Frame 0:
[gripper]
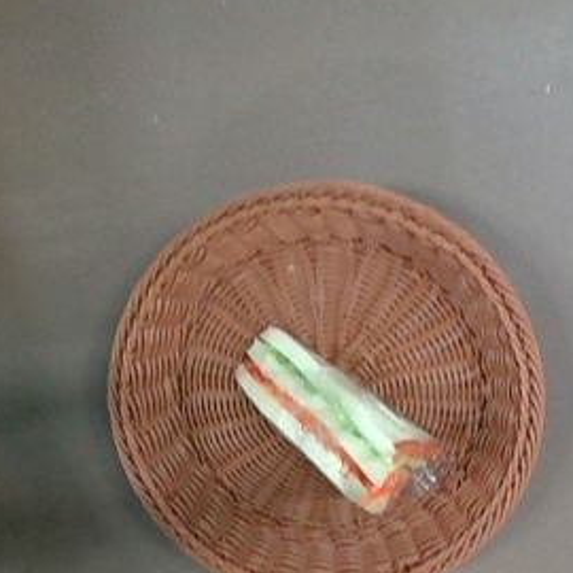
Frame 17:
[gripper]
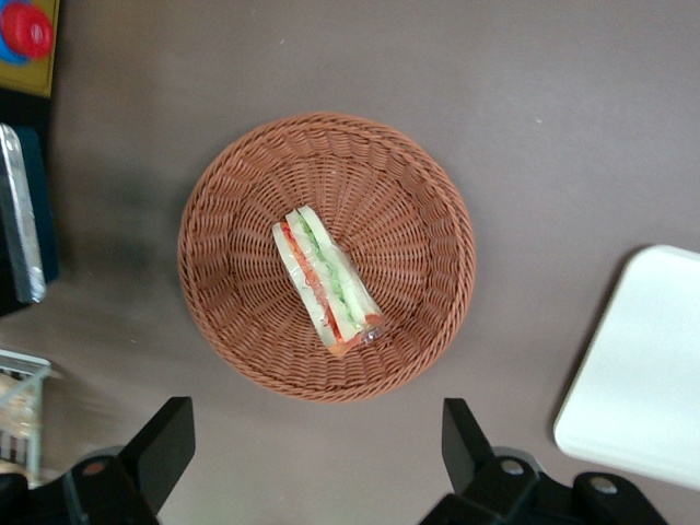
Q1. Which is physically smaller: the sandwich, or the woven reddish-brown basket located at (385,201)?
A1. sandwich

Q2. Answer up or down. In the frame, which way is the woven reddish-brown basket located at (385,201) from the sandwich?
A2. up

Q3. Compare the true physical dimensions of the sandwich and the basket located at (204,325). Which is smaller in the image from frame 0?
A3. sandwich

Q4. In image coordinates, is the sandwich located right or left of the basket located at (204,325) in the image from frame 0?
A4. right

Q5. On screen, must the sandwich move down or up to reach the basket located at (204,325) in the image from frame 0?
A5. up

